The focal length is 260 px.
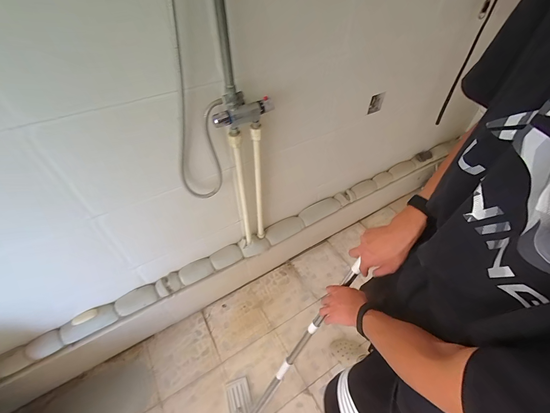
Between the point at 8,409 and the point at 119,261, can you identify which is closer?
the point at 119,261

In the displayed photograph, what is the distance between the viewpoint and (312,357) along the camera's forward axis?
1260 mm

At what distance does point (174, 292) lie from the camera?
1124 millimetres

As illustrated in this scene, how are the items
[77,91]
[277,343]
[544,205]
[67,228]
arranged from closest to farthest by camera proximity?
1. [544,205]
2. [77,91]
3. [67,228]
4. [277,343]

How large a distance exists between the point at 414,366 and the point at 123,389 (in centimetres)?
138.5

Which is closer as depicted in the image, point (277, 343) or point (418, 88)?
point (418, 88)

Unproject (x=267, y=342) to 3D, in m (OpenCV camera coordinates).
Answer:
(-0.039, 0.695, 1.303)

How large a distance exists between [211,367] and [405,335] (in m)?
1.166

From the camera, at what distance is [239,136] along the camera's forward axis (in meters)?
0.773

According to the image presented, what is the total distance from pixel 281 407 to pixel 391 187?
132.8cm

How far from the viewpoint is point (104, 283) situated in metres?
0.961

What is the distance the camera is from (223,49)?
2.042ft

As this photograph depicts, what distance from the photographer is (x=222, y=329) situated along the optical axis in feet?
4.462

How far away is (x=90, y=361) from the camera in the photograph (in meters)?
1.227

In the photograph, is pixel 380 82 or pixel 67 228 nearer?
pixel 67 228

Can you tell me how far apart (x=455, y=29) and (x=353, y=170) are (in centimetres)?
70.5

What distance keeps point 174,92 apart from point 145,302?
842 mm

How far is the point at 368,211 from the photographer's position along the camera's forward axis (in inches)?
71.14

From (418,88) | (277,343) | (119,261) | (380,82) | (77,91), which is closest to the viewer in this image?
(77,91)

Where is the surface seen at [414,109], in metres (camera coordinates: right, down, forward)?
(0.691, -0.481, 1.266)

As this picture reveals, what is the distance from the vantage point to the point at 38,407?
1.129m

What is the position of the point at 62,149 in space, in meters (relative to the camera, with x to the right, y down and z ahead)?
(-0.507, -0.137, 0.611)

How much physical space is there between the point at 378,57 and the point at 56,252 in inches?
50.54
